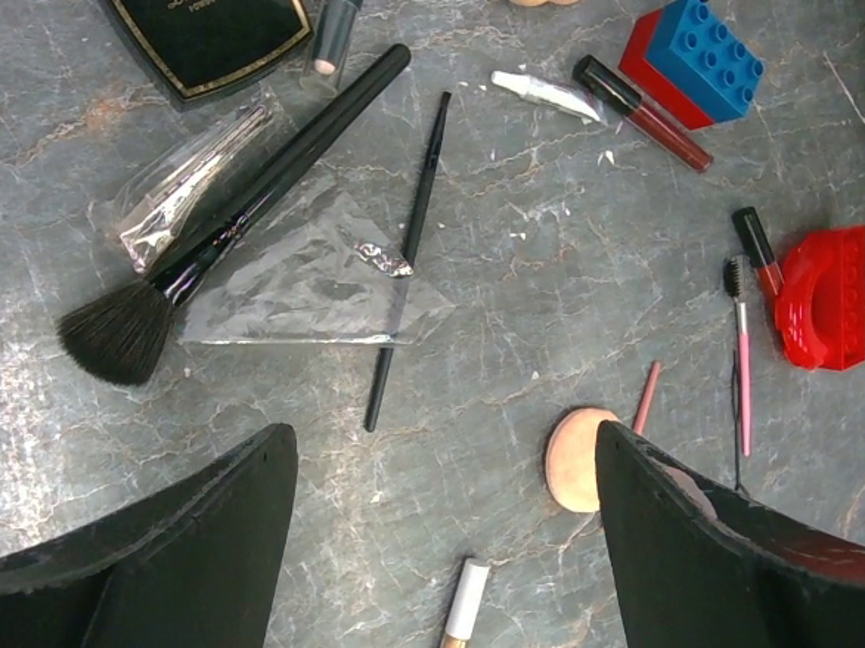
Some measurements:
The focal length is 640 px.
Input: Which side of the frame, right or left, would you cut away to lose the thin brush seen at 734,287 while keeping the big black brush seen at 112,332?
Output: right
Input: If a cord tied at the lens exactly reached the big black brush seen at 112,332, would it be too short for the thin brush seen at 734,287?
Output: yes
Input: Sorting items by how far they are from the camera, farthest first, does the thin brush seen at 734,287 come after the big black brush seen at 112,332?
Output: no
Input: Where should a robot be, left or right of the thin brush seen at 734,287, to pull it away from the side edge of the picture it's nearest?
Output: left
